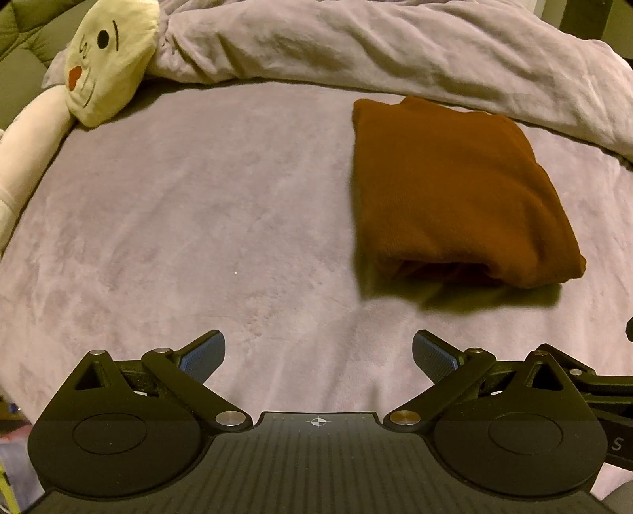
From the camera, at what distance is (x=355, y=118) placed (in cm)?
33.8

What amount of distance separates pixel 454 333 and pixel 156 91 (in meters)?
0.628

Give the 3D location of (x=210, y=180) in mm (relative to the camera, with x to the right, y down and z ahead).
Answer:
(-121, -92, 315)

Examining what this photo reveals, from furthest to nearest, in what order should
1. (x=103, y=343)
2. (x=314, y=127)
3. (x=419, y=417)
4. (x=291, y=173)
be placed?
(x=314, y=127) > (x=291, y=173) > (x=103, y=343) > (x=419, y=417)

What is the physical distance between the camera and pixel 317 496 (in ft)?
0.129

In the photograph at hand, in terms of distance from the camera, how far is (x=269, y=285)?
24.7 centimetres

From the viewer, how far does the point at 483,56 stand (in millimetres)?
324

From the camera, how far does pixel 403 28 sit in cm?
33.5

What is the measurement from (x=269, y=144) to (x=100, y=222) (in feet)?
0.779

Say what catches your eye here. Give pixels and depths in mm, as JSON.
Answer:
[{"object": "lilac bed sheet", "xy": [198, 222], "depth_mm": 285}, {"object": "rust-brown garment", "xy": [455, 190], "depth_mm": 214}]

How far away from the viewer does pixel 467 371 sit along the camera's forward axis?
0.258 feet

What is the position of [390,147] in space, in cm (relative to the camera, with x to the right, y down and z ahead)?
(6.9, -10.6, 25.5)

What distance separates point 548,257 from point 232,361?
10.83 inches

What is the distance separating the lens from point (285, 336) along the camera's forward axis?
224mm

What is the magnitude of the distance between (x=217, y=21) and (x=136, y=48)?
14.8 cm

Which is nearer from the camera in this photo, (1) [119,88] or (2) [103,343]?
(2) [103,343]

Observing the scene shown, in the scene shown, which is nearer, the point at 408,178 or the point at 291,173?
the point at 408,178

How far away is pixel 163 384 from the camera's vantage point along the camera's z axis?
0.231 ft
